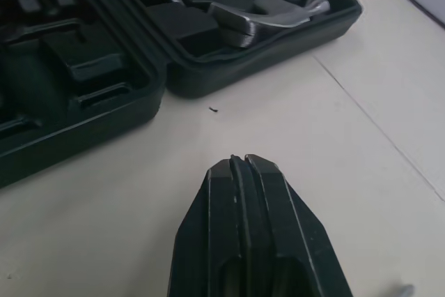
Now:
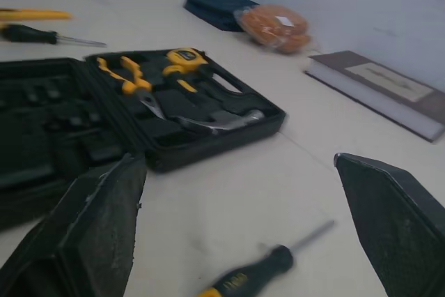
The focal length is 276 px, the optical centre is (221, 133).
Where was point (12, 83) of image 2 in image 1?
out of view
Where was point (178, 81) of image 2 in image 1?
out of view
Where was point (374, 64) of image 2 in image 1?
out of view
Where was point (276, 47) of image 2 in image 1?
out of view
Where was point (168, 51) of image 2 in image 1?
out of view
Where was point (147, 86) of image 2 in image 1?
out of view
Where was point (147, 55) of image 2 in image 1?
out of view
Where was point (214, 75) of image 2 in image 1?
out of view
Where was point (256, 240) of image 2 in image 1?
out of view
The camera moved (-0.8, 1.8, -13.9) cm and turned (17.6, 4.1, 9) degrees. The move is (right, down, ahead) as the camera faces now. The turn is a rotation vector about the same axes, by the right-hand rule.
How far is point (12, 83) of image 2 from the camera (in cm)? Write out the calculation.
Same point in image 1: out of view, so can't triangulate
Estimated depth ≈ 31.8 cm
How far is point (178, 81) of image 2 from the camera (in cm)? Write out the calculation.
Same point in image 1: out of view, so can't triangulate
Estimated depth ≈ 38.8 cm
